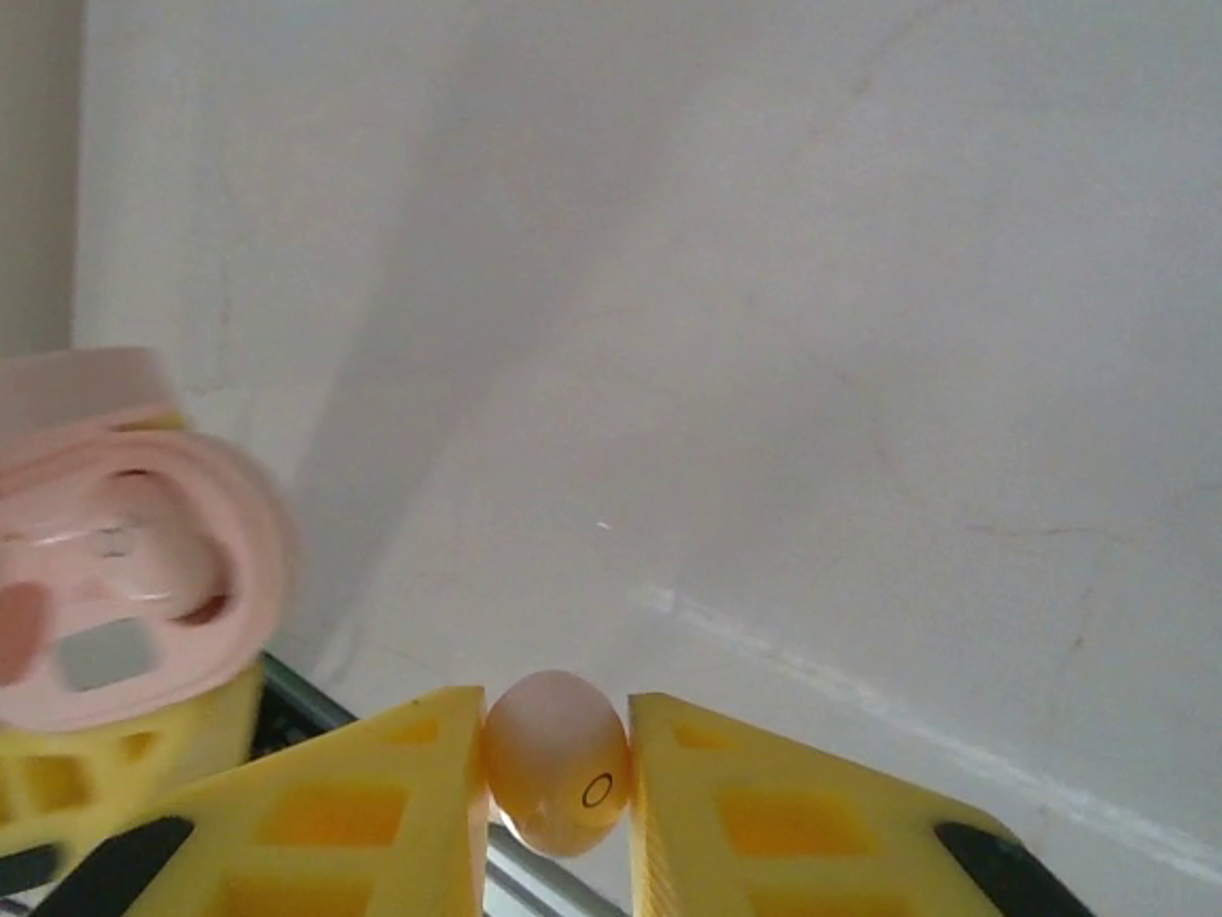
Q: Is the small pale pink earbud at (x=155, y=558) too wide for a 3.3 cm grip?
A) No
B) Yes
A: A) No
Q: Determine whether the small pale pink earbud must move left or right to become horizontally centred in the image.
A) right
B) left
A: A) right
